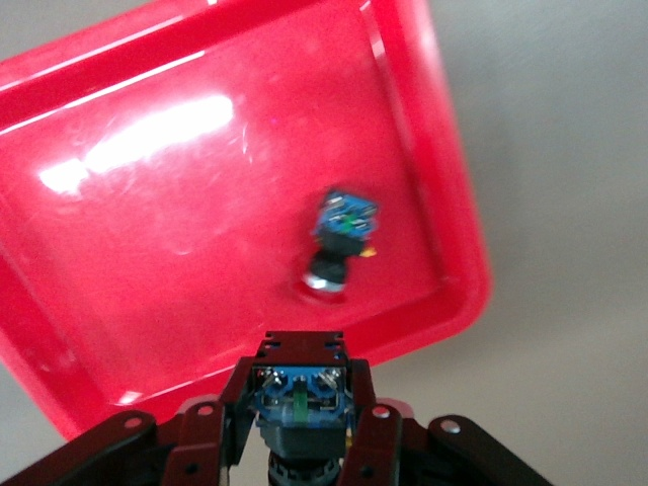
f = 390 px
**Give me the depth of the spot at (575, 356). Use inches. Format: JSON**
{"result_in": 13.7}

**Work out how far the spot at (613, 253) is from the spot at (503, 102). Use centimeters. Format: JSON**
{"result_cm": 16.1}

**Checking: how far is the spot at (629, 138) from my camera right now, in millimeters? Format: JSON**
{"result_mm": 288}

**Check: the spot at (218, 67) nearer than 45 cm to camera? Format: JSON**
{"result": true}

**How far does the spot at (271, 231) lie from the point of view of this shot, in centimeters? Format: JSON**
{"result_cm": 28.0}

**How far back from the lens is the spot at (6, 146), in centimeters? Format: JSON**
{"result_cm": 24.5}

